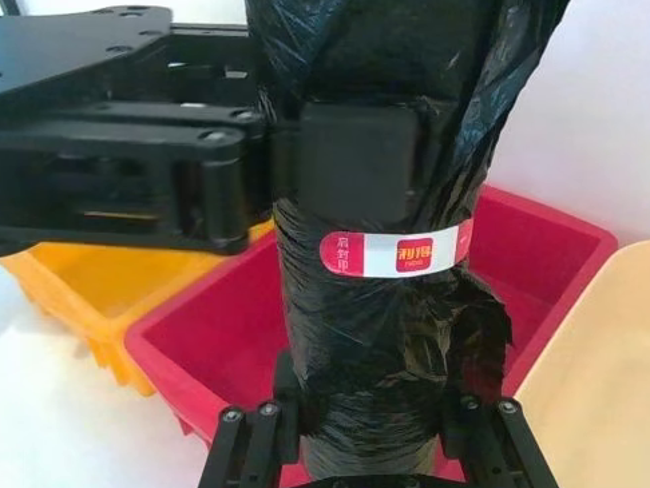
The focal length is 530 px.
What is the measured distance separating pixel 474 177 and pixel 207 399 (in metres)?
0.173

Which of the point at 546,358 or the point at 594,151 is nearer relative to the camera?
the point at 546,358

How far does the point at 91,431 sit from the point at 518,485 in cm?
25.8

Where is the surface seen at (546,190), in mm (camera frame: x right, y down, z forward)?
(158, -38, 369)

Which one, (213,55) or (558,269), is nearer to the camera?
(213,55)

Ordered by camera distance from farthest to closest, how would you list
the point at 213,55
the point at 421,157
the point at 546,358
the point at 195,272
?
1. the point at 195,272
2. the point at 546,358
3. the point at 213,55
4. the point at 421,157

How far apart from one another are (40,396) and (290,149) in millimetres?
303

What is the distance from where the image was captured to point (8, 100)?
0.246 feet

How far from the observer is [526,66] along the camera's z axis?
0.089m

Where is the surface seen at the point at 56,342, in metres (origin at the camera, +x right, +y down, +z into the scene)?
(-0.174, 0.065, 0.345)

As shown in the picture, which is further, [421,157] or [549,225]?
[549,225]

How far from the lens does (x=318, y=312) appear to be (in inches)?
5.00

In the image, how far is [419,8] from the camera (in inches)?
3.10

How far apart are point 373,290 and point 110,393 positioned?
0.256 meters

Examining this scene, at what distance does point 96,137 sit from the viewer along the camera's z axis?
0.236 ft

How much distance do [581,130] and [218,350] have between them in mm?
266

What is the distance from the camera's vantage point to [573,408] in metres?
0.291

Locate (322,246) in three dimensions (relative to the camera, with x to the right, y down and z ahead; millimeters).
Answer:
(0, 1, 113)

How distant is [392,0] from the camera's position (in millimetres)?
78

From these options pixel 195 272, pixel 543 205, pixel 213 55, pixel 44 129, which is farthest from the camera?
pixel 543 205

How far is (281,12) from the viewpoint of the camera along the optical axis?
0.084m

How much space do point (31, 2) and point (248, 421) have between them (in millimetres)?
695

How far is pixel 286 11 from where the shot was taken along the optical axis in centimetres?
8.3
